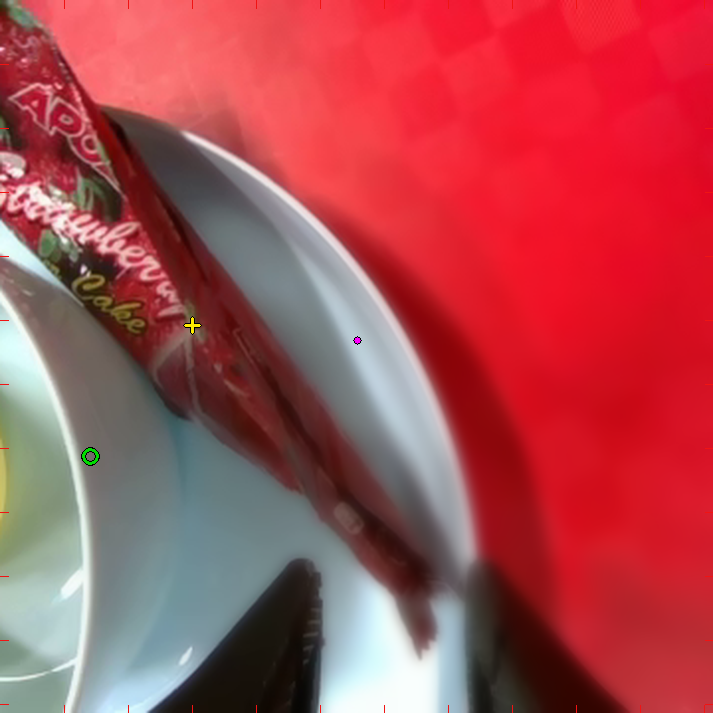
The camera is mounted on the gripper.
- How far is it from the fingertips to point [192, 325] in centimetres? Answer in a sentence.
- Distance is 5.4 centimetres.
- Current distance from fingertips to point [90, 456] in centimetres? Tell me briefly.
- My estimate: 4.7 centimetres.
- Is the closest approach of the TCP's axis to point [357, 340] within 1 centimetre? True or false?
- false
